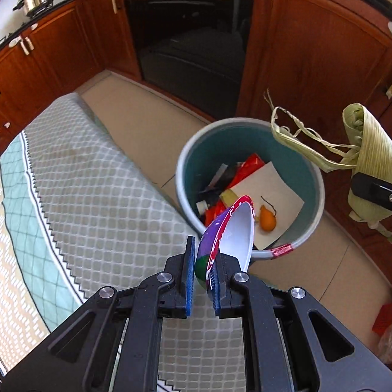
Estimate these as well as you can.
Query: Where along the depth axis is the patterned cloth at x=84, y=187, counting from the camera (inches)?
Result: 7.5in.
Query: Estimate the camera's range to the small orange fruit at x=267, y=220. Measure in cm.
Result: 31.8cm.
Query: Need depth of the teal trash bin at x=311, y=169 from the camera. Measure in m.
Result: 0.265m.
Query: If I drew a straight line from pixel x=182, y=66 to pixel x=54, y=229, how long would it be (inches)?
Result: 27.1in.
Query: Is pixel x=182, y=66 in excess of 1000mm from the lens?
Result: No.
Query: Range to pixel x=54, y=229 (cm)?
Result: 17.5cm.
